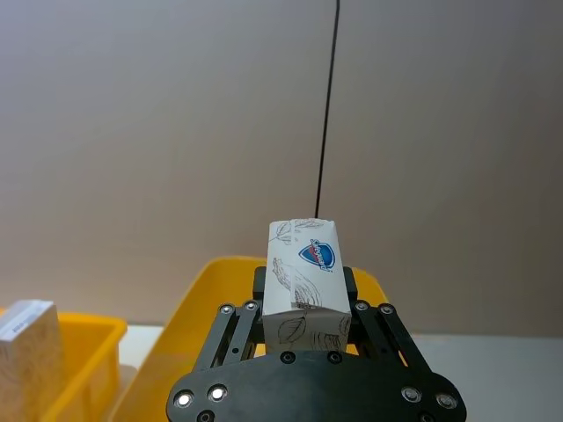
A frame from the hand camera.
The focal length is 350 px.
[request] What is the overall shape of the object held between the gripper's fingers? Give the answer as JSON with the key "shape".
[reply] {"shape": "rectangular box"}
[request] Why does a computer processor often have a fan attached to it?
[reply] The fan carries heat away so the processor doesn't overheat.
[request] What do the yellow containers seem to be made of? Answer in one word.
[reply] Plastic
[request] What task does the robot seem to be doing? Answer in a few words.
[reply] Moving an item with a gripper
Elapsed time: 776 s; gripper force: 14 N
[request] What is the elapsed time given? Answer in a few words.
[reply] 776 s
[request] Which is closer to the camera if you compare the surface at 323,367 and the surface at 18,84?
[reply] surface at 323,367
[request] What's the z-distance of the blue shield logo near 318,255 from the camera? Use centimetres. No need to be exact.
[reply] 15
